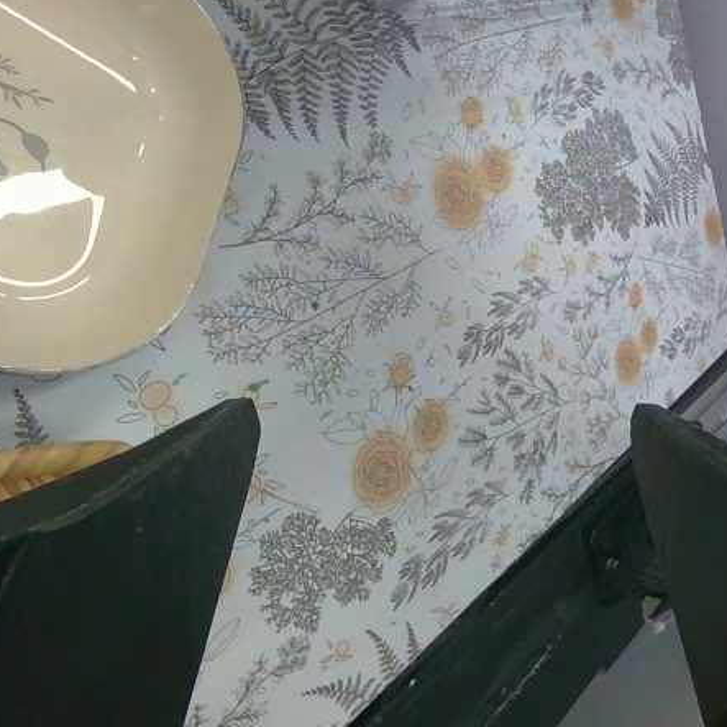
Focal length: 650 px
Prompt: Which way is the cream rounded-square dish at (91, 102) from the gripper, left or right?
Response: Left.

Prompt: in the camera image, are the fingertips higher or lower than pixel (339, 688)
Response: Higher.

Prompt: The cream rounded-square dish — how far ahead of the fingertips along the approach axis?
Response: ~132 mm.

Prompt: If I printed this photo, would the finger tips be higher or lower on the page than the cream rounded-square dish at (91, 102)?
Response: Lower.

